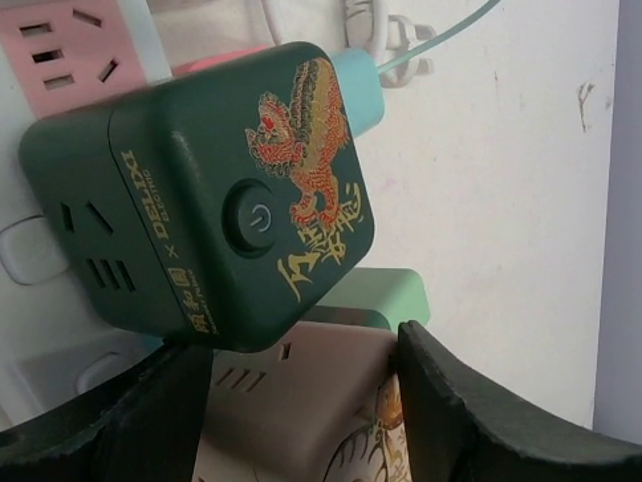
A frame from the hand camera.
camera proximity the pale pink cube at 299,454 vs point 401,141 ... the pale pink cube at 299,454
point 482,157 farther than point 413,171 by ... 0.05 meters
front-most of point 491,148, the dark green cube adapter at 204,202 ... the dark green cube adapter at 204,202
